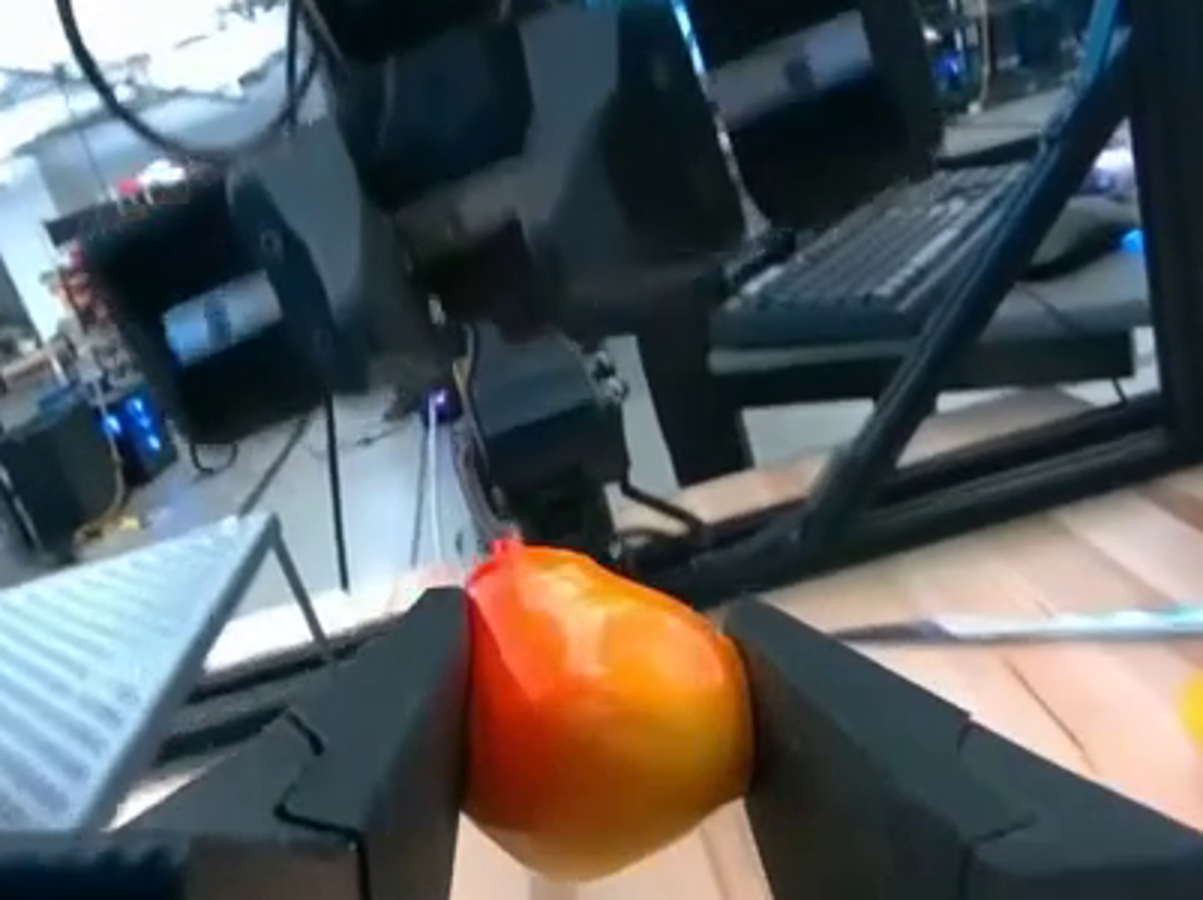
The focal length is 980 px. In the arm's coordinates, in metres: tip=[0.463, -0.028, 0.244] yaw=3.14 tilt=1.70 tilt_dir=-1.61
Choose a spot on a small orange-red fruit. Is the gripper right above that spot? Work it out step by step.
Small orange-red fruit: pixel (598, 703)
Spot straight below the gripper: below the image
Offset right in the image: about -0.002 m
Offset up in the image: about -0.021 m (measured parallel to the ground, though from here the point appears above the landing spot)
Image right, in the arm's axes = (cos(yaw), sin(yaw)) = (cos(3.14), sin(3.14)) = (-1.000, 0.002)
Image up, in the arm's axes = (-sin(yaw), cos(yaw)) = (-0.002, -1.000)
Move = offset right * image right + offset up * image up = -0.002 * (-1.000, 0.002) + (-0.021) * (-0.002, -1.000) = (0.002, 0.021) m
Goal = tip + move = (0.463, -0.028) + (0.002, 0.021) = (0.465, -0.007) m
Length of the move = sqrt(0.002^2 + 0.021^2) = 0.021 m
Lined up (within 0.02 m)? 0.021 >= 0.02, so no
